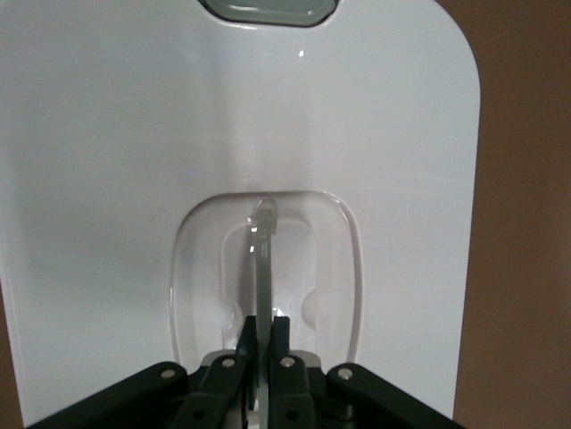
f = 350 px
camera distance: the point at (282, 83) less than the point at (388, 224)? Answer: Yes.
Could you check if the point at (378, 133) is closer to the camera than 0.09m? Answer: No.
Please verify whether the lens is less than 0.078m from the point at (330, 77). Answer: No.
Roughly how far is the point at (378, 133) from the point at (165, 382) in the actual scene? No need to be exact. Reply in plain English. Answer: Best guess: 0.15m.
